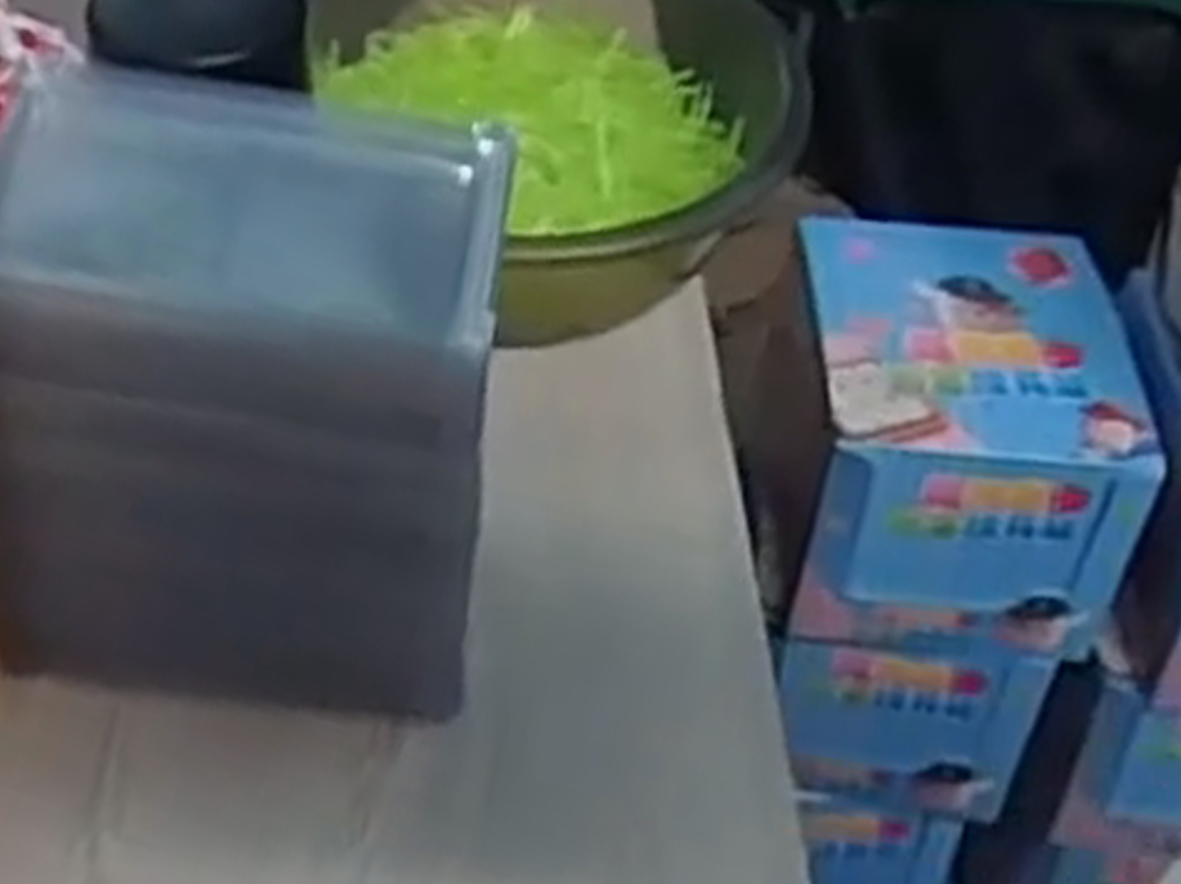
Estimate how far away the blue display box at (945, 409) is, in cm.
89.4
